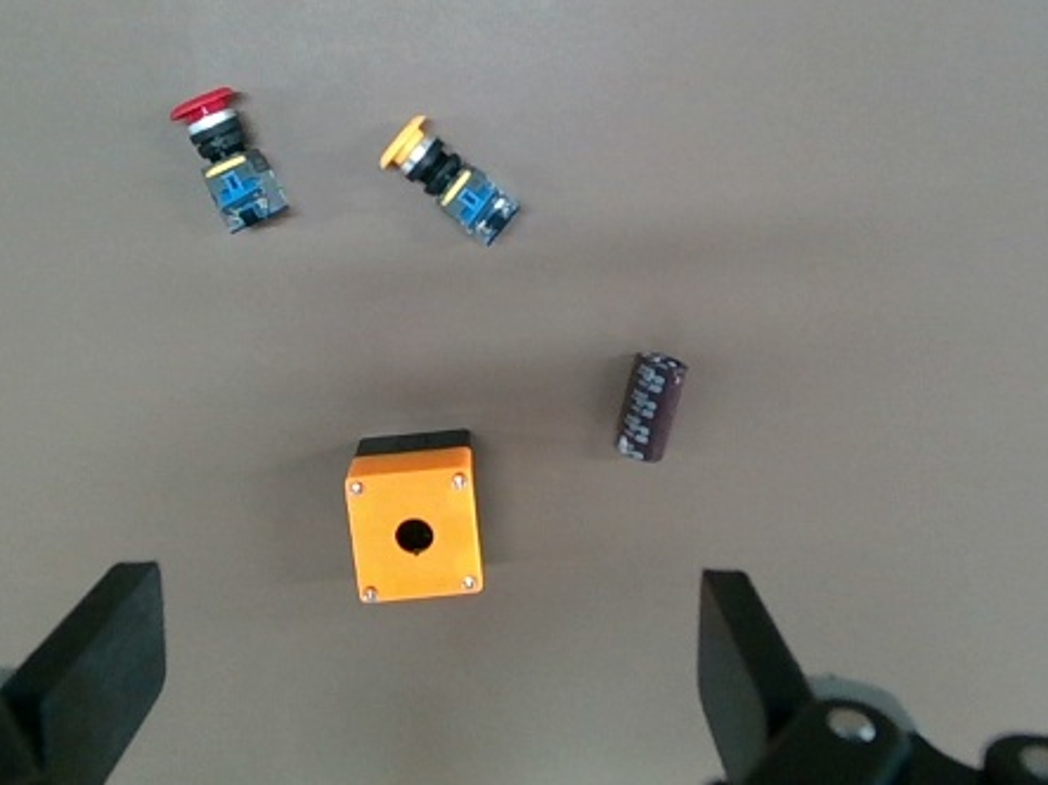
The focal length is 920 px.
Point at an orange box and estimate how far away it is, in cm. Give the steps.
Pixel: (412, 516)
Opposite edges: (405, 435), (419, 597)
Span in the image = √((419 − 405)² + (597 − 435)²) = 163 px
Physical span ≈ 9.5 cm
Distance = focal length × physical span / span in the image = 920 × 9.5 / 163 = 53.6 cm
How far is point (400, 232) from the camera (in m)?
0.55
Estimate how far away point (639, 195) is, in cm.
55.0
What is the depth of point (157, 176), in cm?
54.1
